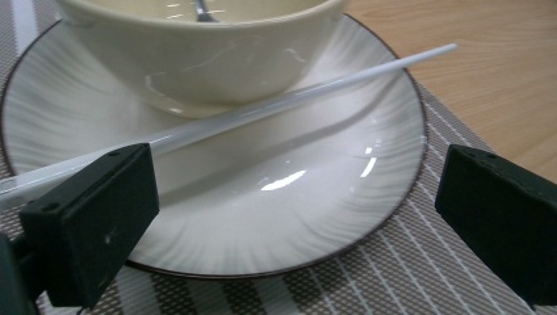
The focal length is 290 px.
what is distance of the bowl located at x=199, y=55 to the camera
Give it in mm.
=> 86
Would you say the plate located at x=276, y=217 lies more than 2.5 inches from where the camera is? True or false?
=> true
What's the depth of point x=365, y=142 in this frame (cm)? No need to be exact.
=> 15
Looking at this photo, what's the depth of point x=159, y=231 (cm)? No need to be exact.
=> 11
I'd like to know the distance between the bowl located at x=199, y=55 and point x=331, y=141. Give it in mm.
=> 84
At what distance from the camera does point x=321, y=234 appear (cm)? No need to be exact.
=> 11
